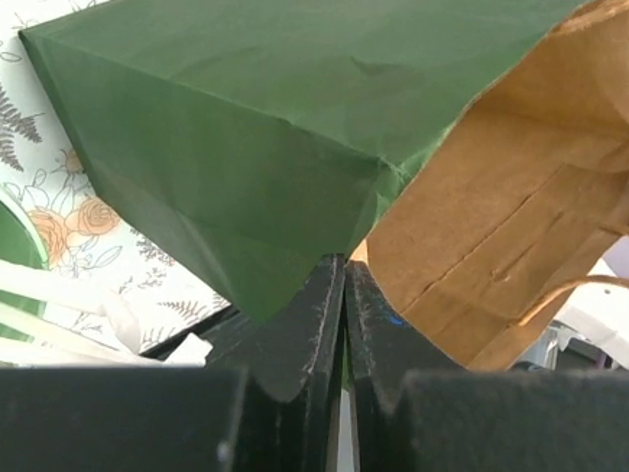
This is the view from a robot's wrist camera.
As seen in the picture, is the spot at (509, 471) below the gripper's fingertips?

yes

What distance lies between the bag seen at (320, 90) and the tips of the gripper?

4.8 cm

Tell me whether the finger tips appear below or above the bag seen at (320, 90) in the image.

below

